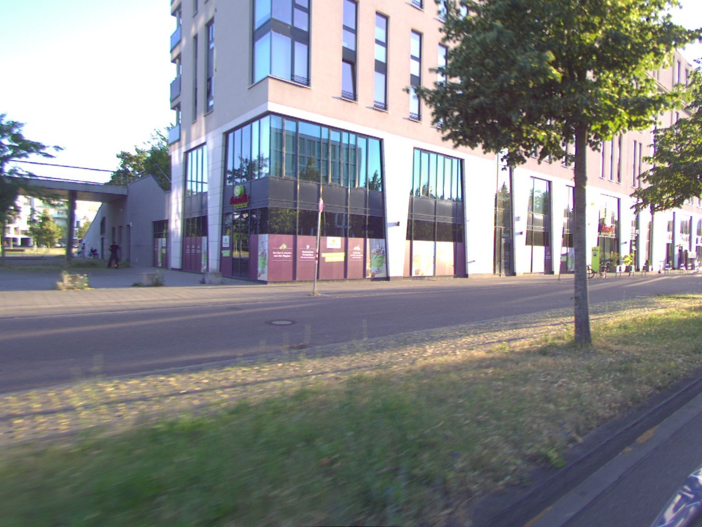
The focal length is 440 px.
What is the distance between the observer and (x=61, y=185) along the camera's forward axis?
3336 centimetres

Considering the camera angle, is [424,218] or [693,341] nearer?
[693,341]

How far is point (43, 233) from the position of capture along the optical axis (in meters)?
68.3

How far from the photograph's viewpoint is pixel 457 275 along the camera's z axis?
25.7m

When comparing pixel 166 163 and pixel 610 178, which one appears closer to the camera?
pixel 166 163

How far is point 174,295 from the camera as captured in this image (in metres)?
13.4

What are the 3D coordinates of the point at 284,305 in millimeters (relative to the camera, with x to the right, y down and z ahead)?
(-1846, 1126, 12217)

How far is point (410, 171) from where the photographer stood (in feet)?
74.1

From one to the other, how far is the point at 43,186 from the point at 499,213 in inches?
1189

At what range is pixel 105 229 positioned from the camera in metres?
43.5

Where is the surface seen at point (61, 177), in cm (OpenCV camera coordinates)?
(-2728, -777, 4121)

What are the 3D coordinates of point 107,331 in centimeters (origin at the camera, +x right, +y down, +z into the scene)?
(-456, 123, 820)

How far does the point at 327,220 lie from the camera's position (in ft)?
64.3

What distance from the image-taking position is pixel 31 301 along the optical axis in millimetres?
11370

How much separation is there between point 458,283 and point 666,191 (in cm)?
948

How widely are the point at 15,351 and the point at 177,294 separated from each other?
7.00 metres

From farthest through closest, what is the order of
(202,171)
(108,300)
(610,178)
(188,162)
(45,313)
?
(610,178) → (188,162) → (202,171) → (108,300) → (45,313)

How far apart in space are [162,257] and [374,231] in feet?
52.0

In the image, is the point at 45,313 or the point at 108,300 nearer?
the point at 45,313

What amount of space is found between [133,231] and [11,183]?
8.91 m

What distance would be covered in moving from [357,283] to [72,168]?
1081 inches

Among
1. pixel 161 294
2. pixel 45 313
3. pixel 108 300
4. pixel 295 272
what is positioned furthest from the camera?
pixel 295 272

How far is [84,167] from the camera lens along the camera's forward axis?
113 ft
